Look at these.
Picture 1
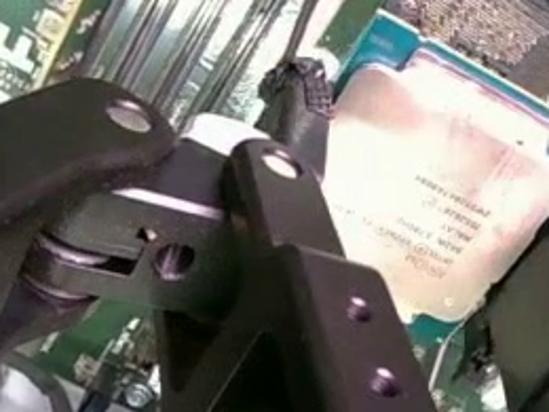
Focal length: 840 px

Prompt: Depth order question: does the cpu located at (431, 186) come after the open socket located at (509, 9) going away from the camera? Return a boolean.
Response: False

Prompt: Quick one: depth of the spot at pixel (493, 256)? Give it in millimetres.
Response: 152 mm

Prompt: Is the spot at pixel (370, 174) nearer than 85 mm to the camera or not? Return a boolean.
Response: False

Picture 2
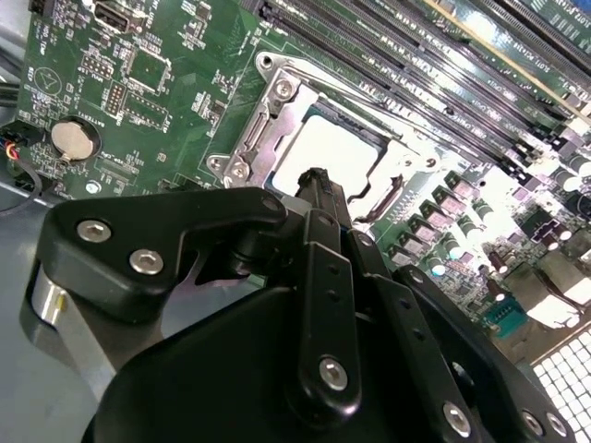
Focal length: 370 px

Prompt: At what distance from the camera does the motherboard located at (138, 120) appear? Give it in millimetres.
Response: 179 mm

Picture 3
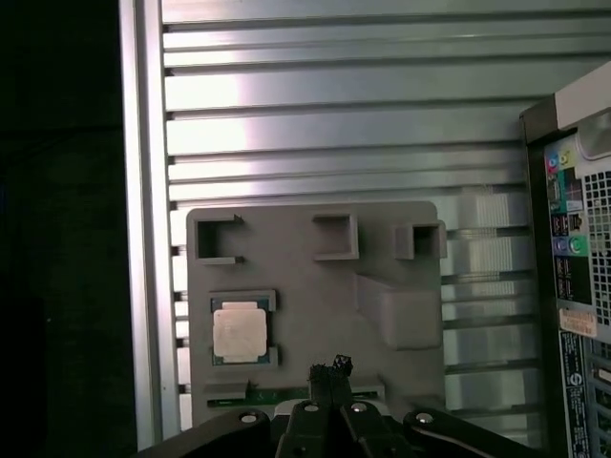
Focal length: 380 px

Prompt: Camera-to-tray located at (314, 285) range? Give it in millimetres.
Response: 326 mm

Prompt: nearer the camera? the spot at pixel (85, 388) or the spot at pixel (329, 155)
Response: The spot at pixel (329, 155)

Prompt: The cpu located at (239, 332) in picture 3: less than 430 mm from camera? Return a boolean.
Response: True

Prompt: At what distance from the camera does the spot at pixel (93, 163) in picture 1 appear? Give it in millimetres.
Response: 100 mm

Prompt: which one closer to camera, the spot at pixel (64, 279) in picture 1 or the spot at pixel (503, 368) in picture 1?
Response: The spot at pixel (64, 279) in picture 1

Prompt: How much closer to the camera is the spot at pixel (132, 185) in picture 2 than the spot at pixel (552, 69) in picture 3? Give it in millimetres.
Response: 145 mm

